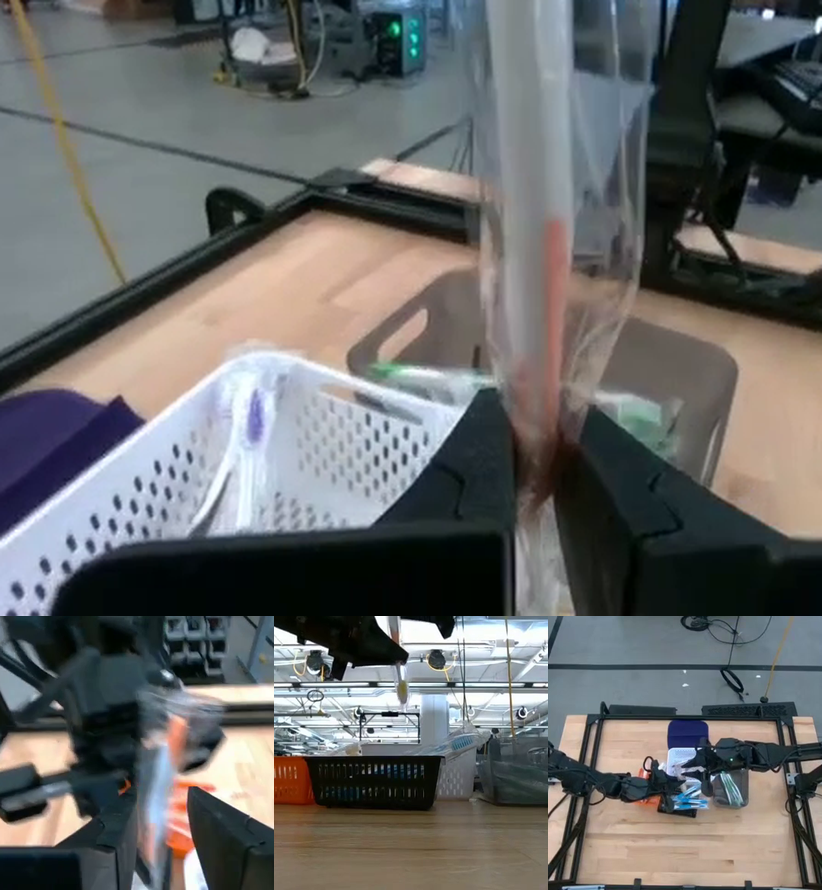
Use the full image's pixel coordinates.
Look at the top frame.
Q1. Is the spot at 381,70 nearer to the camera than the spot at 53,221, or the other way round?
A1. Between the spot at 53,221 and the spot at 381,70, the one more in the foreground is the spot at 53,221.

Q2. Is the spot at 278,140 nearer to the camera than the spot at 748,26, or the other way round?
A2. Between the spot at 748,26 and the spot at 278,140, the one more in the foreground is the spot at 748,26.

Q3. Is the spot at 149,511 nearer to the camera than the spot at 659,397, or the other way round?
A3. Between the spot at 659,397 and the spot at 149,511, the one more in the foreground is the spot at 149,511.

